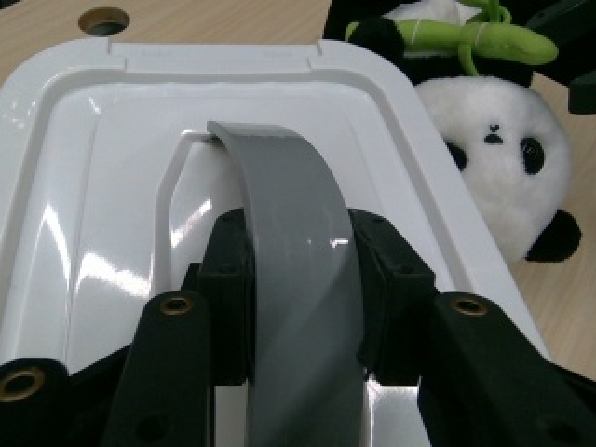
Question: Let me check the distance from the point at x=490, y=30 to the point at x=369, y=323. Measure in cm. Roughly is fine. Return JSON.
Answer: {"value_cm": 22}

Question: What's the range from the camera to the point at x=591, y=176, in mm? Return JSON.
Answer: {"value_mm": 375}

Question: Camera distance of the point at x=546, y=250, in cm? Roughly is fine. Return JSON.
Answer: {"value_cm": 26}

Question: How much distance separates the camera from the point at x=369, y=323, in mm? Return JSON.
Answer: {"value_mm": 83}

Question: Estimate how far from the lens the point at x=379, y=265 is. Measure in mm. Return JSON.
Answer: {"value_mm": 82}

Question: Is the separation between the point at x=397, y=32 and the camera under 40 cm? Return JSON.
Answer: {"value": true}

